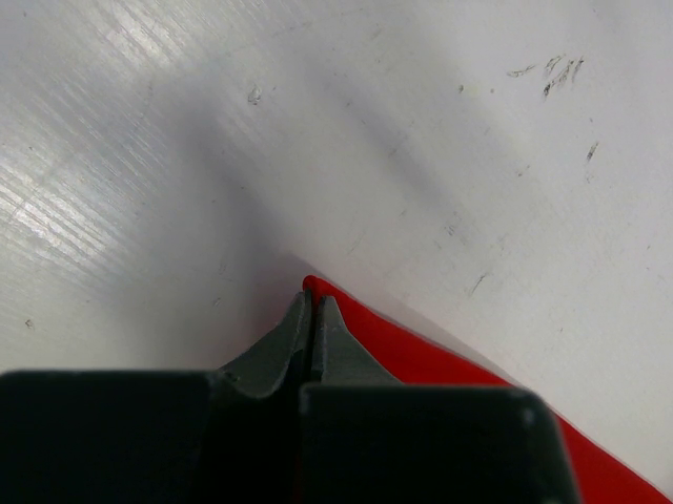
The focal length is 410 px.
- Determine whether pixel (337,267) is located at a distance greater than 30cm from the camera.
- no
- Does pixel (407,132) appear deeper in the image than pixel (610,132)?
- no
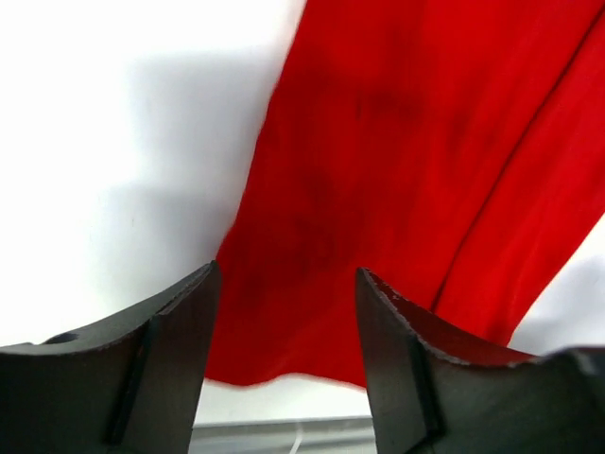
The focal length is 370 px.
- Determine whether pixel (368,316) is located at a distance greater than 20cm from the camera.
- no
- Does pixel (346,315) appear deeper in the image than pixel (355,107)?
- yes
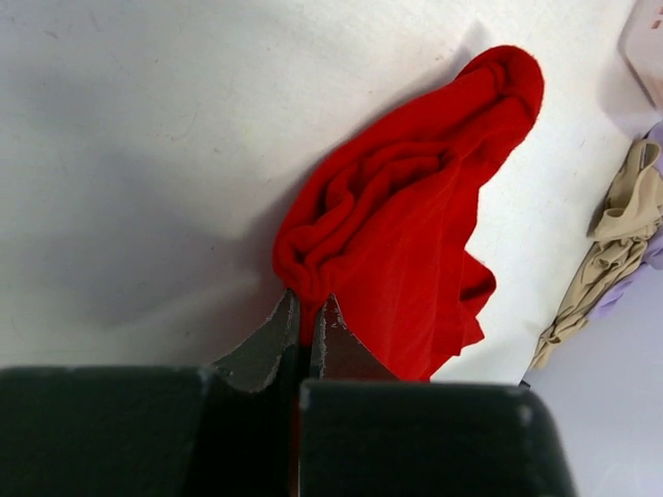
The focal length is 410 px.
- Determine whether pixel (95,358) is located at a distance greater than 8cm from the camera.
- yes
- Does pixel (87,210) appear deeper in the image than pixel (251,230)?
- no
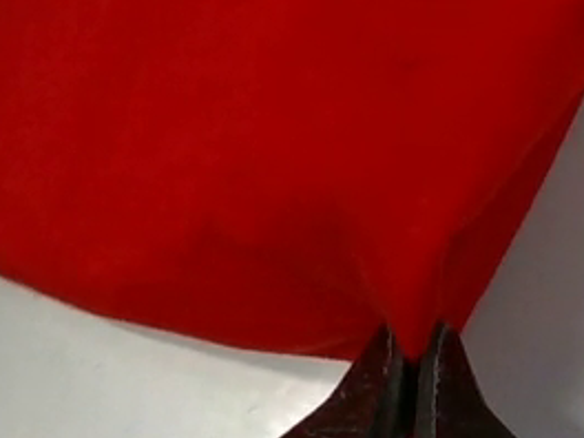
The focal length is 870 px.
- Determine whether pixel (7,284) is located at a distance greater than 16cm from the camera.
- yes
- Does pixel (235,279) appear deeper in the image than pixel (63,197)?
- no
